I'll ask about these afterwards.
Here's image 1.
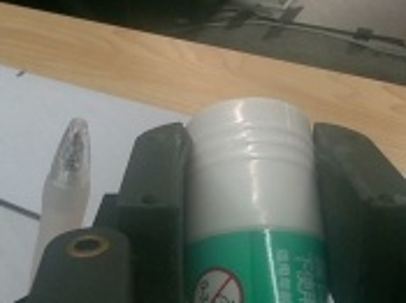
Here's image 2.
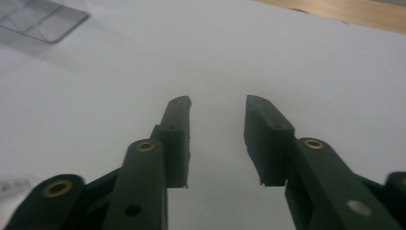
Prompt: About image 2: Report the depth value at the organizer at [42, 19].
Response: Approximately 0.23 meters

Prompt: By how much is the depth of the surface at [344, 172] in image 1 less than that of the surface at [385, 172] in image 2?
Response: 0.06 meters

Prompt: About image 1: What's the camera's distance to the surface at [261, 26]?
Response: Approximately 1.65 meters

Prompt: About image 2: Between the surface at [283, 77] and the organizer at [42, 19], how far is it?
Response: Approximately 0.27 meters

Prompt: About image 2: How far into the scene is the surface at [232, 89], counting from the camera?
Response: Approximately 0.17 meters

